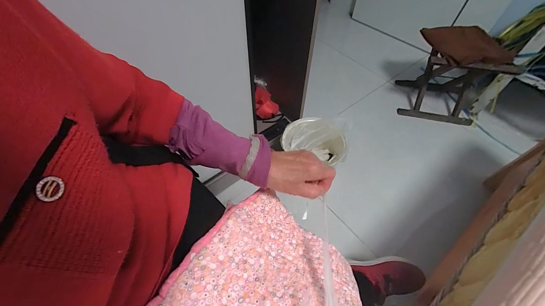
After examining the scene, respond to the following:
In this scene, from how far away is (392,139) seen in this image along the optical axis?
1.18m

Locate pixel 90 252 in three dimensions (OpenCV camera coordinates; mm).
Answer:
(-119, 65, 159)

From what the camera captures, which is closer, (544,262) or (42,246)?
(42,246)

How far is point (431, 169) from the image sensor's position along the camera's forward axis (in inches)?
43.30

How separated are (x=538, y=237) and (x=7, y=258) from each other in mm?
628

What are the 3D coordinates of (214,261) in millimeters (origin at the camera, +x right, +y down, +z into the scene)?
(-65, 121, 272)

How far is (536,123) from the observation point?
1.11 meters

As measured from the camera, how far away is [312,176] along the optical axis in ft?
1.05

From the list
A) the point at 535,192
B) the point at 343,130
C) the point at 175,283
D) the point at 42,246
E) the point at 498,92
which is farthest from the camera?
the point at 498,92

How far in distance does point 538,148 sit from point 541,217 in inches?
20.70

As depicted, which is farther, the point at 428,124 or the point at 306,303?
the point at 428,124

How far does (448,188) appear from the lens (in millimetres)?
1050

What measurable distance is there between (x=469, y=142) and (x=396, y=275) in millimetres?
859

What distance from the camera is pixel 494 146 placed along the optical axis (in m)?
1.10

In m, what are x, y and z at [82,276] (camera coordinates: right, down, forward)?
(-0.121, 0.078, 0.155)

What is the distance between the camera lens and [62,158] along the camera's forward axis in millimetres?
151

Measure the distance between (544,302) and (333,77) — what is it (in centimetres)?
165.2

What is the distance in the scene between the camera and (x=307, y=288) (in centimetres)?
29.5

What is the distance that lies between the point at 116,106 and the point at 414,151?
4.003ft

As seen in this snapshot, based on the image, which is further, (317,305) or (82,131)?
(317,305)

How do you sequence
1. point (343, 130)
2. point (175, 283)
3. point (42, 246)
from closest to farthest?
1. point (42, 246)
2. point (175, 283)
3. point (343, 130)

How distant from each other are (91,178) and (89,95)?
9.3 cm

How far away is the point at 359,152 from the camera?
3.916 feet
